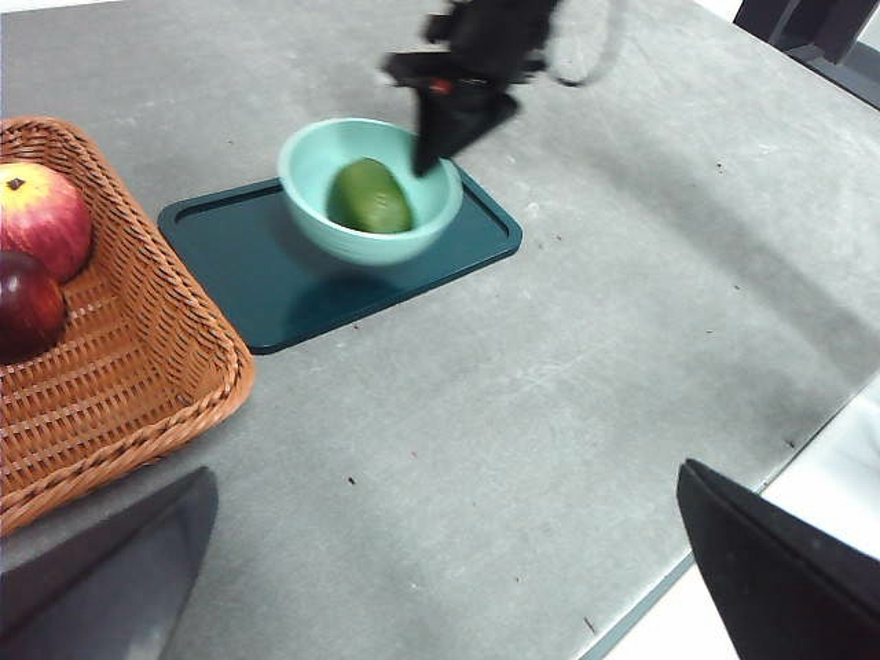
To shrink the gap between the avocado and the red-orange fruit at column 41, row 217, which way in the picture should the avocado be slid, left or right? left
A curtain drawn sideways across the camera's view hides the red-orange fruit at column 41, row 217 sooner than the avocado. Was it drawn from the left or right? left
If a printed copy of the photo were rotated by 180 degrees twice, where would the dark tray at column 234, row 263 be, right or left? left
